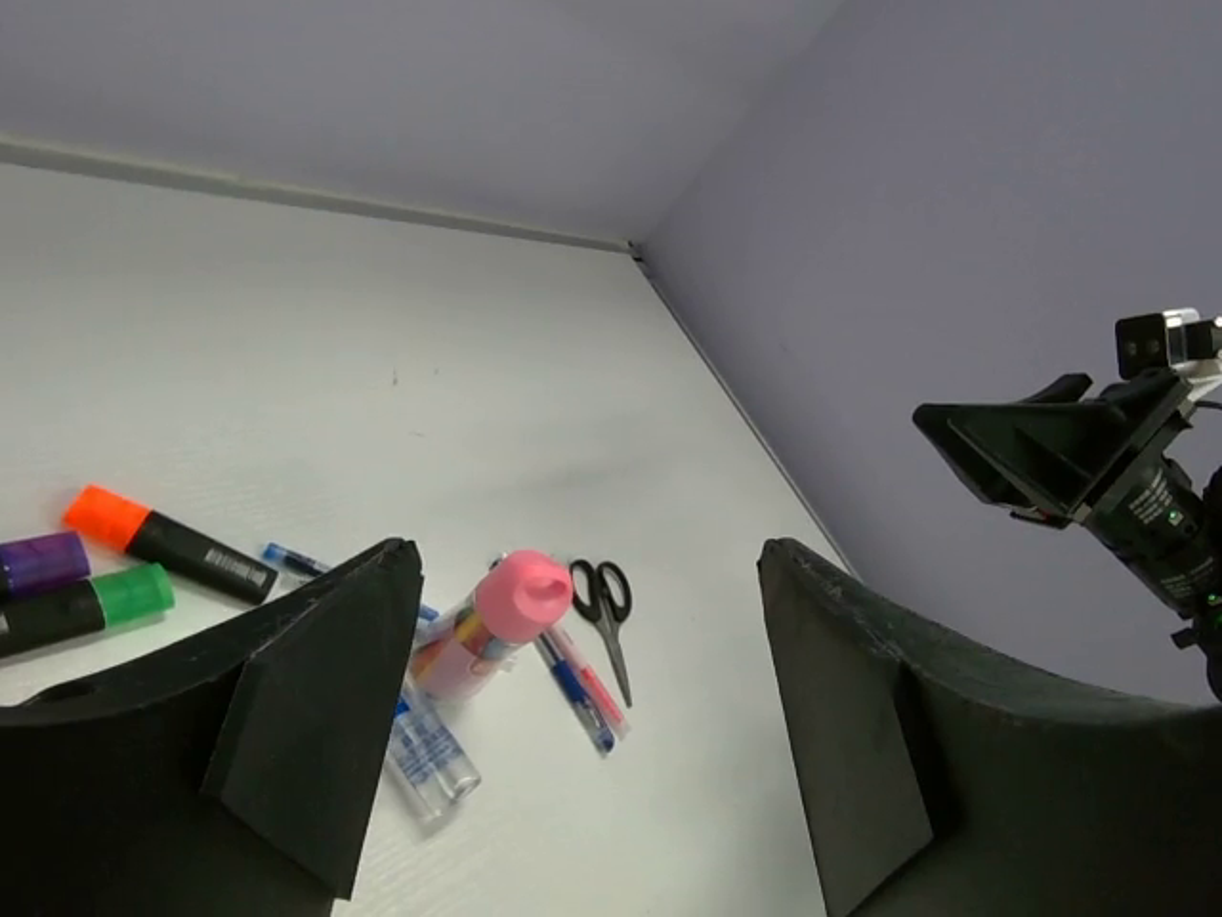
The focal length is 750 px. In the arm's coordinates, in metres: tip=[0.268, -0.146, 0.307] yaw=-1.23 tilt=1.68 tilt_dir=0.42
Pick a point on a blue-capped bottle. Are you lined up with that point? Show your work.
Blue-capped bottle: at (430, 755)
Going straight down, the gripper lands: below the picture
Gap right in the picture ≈ 0.077 m
Gap up in the picture ≈ 0.087 m
Picture right, in the arm's axes = (cos(yaw), sin(yaw)) = (cos(-1.23), sin(-1.23)) = (0.334, -0.942)
Picture up, in the arm's axes = (-sin(yaw), cos(yaw)) = (0.942, 0.334)
Move = gap right × picture right + gap up × picture up = 0.077 × (0.334, -0.942) + 0.087 × (0.942, 0.334) = (0.108, -0.043) m
Goal = tip + move = (0.268, -0.146) + (0.108, -0.043) = (0.376, -0.189) m
Length of the move = √(0.108² + (-0.043)²) = 0.116 m
Lined up (within 0.02 m)? 0.116 ≥ 0.02, so no
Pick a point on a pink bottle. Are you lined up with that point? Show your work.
Pink bottle: at (501, 621)
Going straight down, the gripper lands: below the picture
Gap right in the picture ≈ 0.070 m
Gap up in the picture ≈ 0.123 m
Picture right, in the arm's axes = (cos(yaw), sin(yaw)) = (cos(-1.23), sin(-1.23)) = (0.334, -0.942)
Picture up, in the arm's axes = (-sin(yaw), cos(yaw)) = (0.942, 0.334)
Move = gap right × picture right + gap up × picture up = 0.070 × (0.334, -0.942) + 0.123 × (0.942, 0.334) = (0.139, -0.025) m
Goal = tip + move = (0.268, -0.146) + (0.139, -0.025) = (0.407, -0.171) m
Length of the move = √(0.139² + (-0.025)²) = 0.141 m
Lined up (within 0.02 m)? 0.141 ≥ 0.02, so no
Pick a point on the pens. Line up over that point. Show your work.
Pens: at (577, 696)
Going straight down, the gripper lands: below the picture
Gap right in the picture ≈ 0.178 m
Gap up in the picture ≈ 0.165 m
Picture right, in the arm's axes = (cos(yaw), sin(yaw)) = (cos(-1.23), sin(-1.23)) = (0.334, -0.942)
Picture up, in the arm's axes = (-sin(yaw), cos(yaw)) = (0.942, 0.334)
Move = gap right × picture right + gap up × picture up = 0.178 × (0.334, -0.942) + 0.165 × (0.942, 0.334) = (0.215, -0.113) m
Goal = tip + move = (0.268, -0.146) + (0.215, -0.113) = (0.483, -0.259) m
Length of the move = √(0.215² + (-0.113)²) = 0.243 m
Lined up already (within 0.02 m)? 0.243 ≥ 0.02, so no
